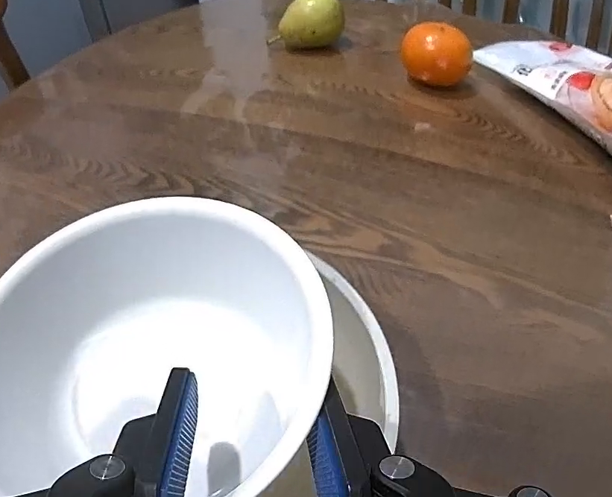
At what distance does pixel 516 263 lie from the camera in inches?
9.28

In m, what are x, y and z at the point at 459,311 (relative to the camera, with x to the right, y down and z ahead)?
(0.076, 0.030, 0.217)

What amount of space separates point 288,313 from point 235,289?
0.027 m

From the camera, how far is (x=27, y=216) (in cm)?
27.7

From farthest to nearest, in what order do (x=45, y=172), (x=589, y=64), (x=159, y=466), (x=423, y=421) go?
(x=589, y=64) > (x=45, y=172) > (x=423, y=421) > (x=159, y=466)

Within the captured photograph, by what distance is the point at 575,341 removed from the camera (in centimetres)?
20.1

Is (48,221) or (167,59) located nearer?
(48,221)

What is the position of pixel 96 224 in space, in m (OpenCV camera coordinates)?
(-0.073, -0.009, 0.150)

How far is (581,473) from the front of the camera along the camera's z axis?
0.156 m

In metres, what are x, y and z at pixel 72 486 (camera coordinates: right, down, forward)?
(-0.040, 0.043, 0.066)

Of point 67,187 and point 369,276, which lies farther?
point 67,187

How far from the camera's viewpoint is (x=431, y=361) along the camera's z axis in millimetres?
199

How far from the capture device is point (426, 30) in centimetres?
33.8

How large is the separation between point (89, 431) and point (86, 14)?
1.188m

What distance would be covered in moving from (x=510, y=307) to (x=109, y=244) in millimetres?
188

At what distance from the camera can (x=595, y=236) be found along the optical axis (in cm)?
24.7

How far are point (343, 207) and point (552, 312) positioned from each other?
133 millimetres

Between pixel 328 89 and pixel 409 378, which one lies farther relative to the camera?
pixel 328 89

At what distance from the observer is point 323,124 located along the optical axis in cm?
33.0

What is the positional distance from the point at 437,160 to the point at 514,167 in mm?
56

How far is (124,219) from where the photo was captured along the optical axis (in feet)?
0.498

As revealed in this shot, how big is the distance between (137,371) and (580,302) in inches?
8.65

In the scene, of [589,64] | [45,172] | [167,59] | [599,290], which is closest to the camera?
[599,290]
